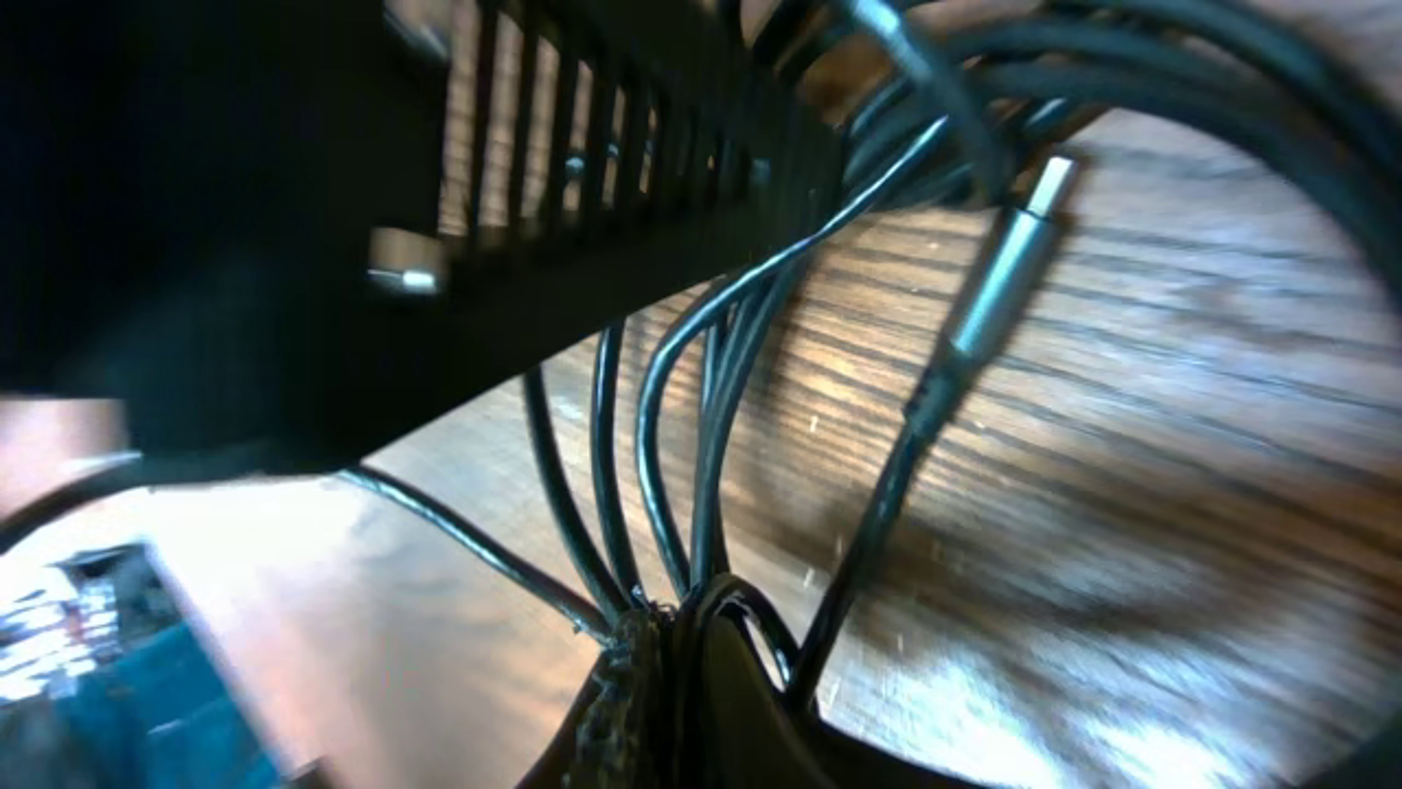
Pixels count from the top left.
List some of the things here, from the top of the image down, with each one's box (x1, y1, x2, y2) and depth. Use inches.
- black plastic part: [0, 0, 841, 480]; 2.1 in
- blue fabric item: [59, 625, 278, 789]; 44.0 in

